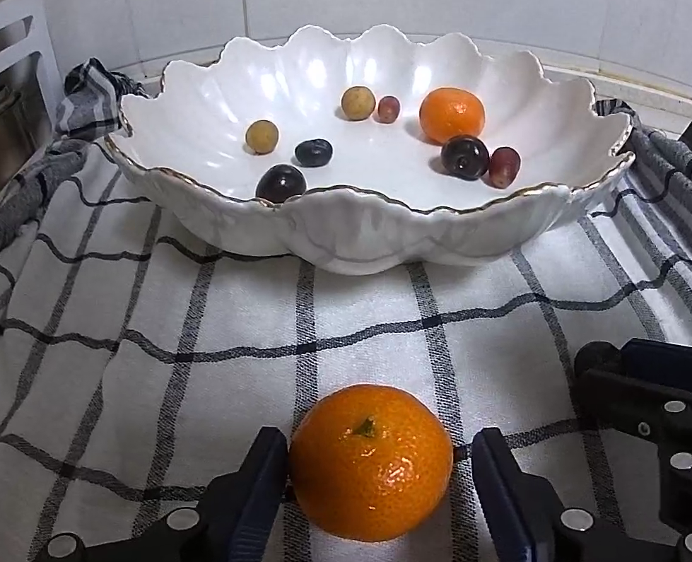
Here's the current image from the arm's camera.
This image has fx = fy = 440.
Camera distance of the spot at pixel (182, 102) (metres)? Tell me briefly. About 0.256 meters.
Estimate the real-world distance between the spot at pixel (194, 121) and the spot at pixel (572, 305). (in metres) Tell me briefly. approx 0.247 meters
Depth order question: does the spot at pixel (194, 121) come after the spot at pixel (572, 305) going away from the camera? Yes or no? Yes.
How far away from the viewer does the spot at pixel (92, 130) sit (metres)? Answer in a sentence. The depth is 0.312 meters.
